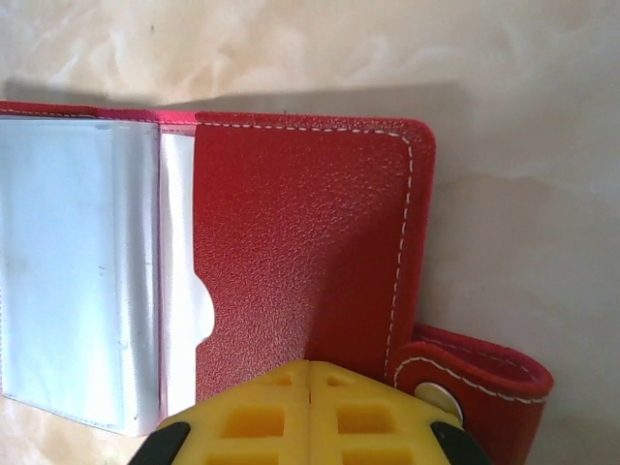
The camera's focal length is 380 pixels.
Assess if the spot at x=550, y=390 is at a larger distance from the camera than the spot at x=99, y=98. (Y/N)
N.
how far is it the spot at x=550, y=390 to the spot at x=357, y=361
Approx. 0.037 metres.
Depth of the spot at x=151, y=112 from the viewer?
Approx. 0.101 metres.
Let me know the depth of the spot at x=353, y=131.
Approx. 0.076 metres.
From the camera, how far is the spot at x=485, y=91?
Approx. 0.069 metres.
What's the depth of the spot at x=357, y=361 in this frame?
Approx. 0.083 metres.
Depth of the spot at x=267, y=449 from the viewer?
Approx. 0.058 metres.
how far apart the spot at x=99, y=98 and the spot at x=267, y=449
Approx. 0.113 metres.
